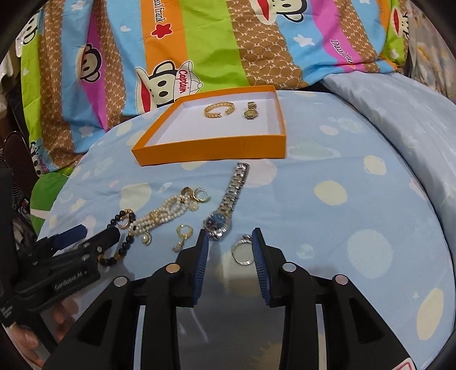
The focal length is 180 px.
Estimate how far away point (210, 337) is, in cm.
9.3
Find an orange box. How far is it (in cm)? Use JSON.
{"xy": [182, 134], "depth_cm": 28.0}
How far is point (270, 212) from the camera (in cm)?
15.4
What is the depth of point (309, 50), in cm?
34.8
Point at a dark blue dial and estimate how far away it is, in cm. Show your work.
Pixel: (216, 221)
Edges: (205, 222), (226, 222)
Apparent size = 226 - 205 = 21 px
True size ≈ 1.9 cm
Distance from the camera = focal length × true size / apparent size = 180 × 1.9 / 21 = 16.3 cm
